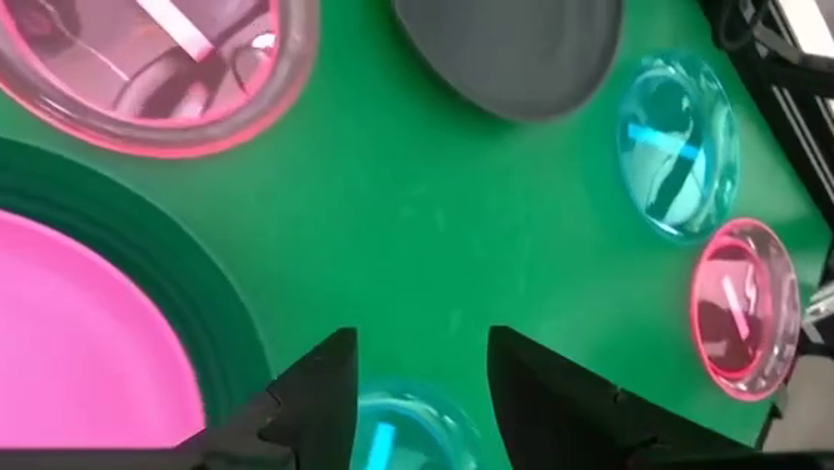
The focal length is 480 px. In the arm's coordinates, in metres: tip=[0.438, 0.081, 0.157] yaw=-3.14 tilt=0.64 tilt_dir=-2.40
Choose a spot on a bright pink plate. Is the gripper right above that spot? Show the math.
Bright pink plate: at (43, 363)
Spot straight below the gripper: (251, 326)
Gap right in the image: about -0.087 m
Gap up in the image: about -0.014 m
Image right, in the arm's axes = (cos(yaw), sin(yaw)) = (cos(-3.14), sin(-3.14)) = (-1.000, -0.002)
Image up, in the arm's axes = (-sin(yaw), cos(yaw)) = (0.002, -1.000)
Move = gap right * image right + gap up * image up = -0.087 * (-1.000, -0.002) + (-0.014) * (0.002, -1.000) = (0.087, 0.014) m
Goal = tip + move = (0.438, 0.081) + (0.087, 0.014) = (0.525, 0.095) m
Length of the move = sqrt(0.087^2 + 0.014^2) = 0.088 m
Lined up (within 0.02 m)? 0.088 >= 0.02, so no
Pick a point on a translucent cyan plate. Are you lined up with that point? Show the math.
Translucent cyan plate: at (676, 135)
Spot straight below the gripper: (251, 326)
Gap right in the image: about 0.347 m
Gap up in the image: about 0.151 m
Image right, in the arm's axes = (cos(yaw), sin(yaw)) = (cos(-3.14), sin(-3.14)) = (-1.000, -0.002)
Image up, in the arm's axes = (-sin(yaw), cos(yaw)) = (0.002, -1.000)
Move = gap right * image right + gap up * image up = 0.347 * (-1.000, -0.002) + 0.151 * (0.002, -1.000) = (-0.347, -0.152) m
Goal = tip + move = (0.438, 0.081) + (-0.347, -0.152) = (0.091, -0.071) m
Length of the move = sqrt((-0.347)^2 + (-0.152)^2) = 0.379 m
Lined up (within 0.02 m)? 0.379 >= 0.02, so no
